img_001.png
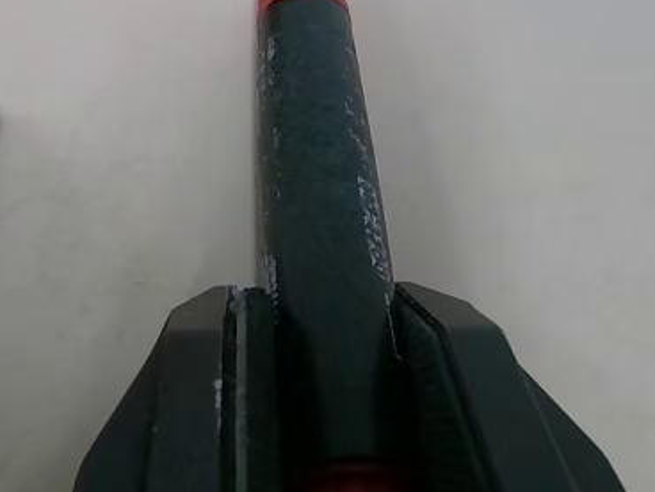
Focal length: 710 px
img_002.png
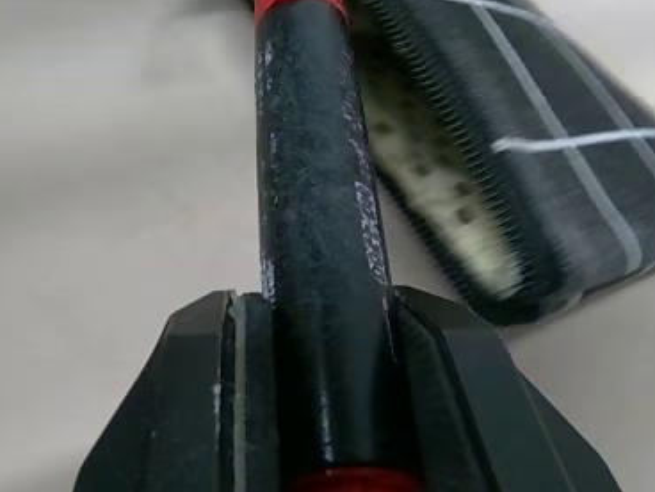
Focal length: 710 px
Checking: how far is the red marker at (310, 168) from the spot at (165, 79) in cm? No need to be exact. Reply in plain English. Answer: Somewhere around 14 centimeters.
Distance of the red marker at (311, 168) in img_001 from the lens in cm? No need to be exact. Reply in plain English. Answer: Approximately 10 centimeters.
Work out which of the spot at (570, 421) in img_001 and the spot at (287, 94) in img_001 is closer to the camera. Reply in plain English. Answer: That's the spot at (570, 421) in img_001.
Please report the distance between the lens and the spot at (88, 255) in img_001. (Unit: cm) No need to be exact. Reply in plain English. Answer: Estimated at 11 centimeters.
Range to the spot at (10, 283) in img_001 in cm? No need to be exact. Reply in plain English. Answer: Maybe 10 centimeters.
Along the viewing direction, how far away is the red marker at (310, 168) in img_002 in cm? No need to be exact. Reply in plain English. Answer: Estimated at 10 centimeters.
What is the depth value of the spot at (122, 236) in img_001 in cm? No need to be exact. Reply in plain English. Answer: It's roughly 11 centimeters from the lens.
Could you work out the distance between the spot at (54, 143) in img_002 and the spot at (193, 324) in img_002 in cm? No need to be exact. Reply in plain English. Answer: They're about 15 centimeters apart.
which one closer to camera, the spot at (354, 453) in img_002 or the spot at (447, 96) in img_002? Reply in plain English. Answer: The spot at (354, 453) in img_002 sits closer.
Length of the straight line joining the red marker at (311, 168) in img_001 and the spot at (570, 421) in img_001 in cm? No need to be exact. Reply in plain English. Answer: I'd say 5 centimeters.
